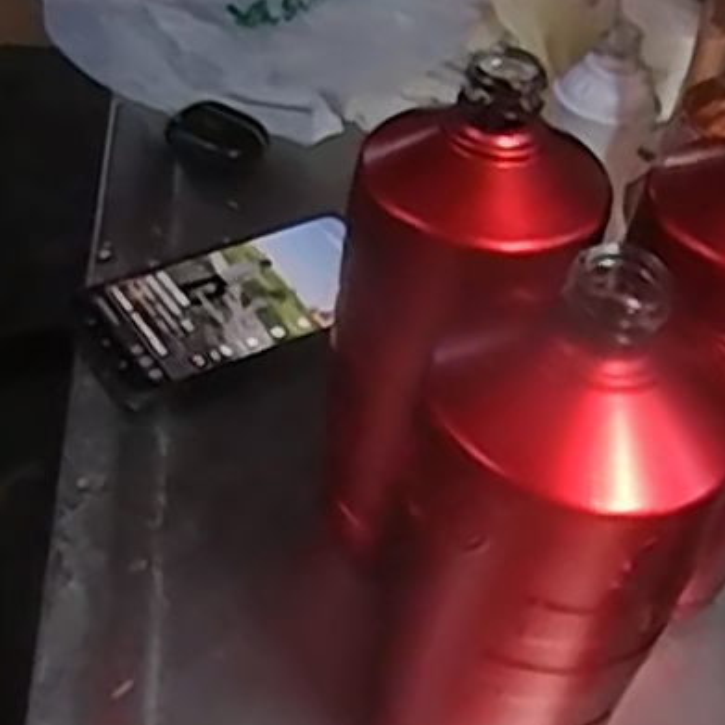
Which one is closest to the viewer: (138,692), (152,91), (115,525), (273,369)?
(138,692)

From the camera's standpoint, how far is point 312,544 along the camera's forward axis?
0.489 meters

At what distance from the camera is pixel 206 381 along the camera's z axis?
53.9 centimetres

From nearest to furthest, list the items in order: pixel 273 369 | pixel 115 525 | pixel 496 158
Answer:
pixel 496 158, pixel 115 525, pixel 273 369

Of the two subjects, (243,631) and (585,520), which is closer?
(585,520)

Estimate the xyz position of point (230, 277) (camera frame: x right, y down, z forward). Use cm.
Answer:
(-6.8, -4.4, 59.3)

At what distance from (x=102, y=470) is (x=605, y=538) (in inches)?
10.51

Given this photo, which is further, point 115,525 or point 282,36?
point 282,36

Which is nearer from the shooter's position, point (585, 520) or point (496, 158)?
point (585, 520)

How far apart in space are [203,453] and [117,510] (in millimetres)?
51

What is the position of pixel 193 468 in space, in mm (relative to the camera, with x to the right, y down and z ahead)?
(-75, 47, 509)

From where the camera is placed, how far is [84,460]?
0.499 metres

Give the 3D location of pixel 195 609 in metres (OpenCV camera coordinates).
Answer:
(-0.067, 0.098, 0.462)

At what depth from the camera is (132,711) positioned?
0.421 m

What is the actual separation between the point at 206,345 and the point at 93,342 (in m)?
0.055

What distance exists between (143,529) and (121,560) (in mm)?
19

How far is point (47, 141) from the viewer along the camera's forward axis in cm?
180.4

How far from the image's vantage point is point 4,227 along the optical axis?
1.702 m

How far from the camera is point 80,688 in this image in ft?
1.384

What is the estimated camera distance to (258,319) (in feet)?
1.875

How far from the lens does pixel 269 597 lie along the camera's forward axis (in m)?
0.474

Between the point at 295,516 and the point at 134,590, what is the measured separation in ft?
0.253

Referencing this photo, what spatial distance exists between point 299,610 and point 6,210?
54.56 inches
